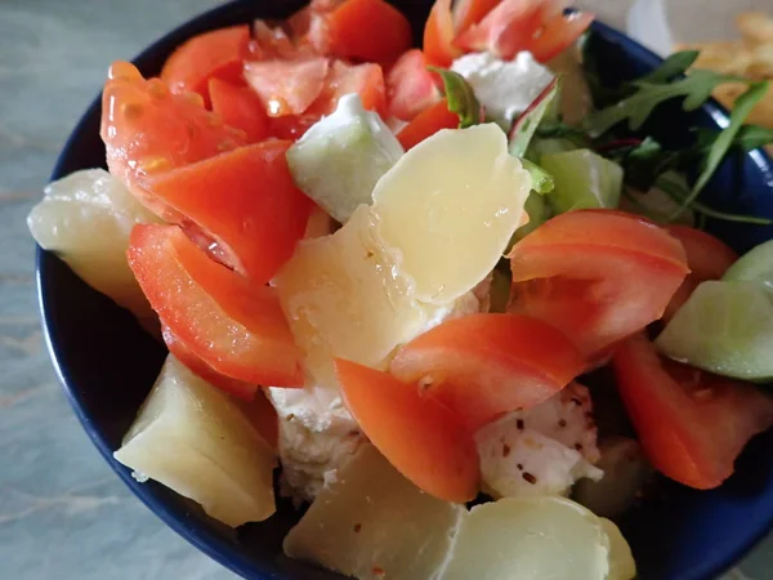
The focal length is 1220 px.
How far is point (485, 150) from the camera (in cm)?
25.6
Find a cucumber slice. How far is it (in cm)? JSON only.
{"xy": [344, 157], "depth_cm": 26.9}
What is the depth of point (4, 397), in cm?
32.8
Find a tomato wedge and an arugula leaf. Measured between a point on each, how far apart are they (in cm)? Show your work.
Tomato wedge: at (488, 364), depth ≈ 25.2 cm
Arugula leaf: at (655, 98), depth ≈ 32.2 cm
Difference across the image ≈ 8.3 cm
Depth difference = 32.2 - 25.2 = 7.0 cm
Straight-line distance = √(difference across the image² + depth difference²) = √(8.3² + 7.0²) = 10.9 cm
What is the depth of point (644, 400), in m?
0.271
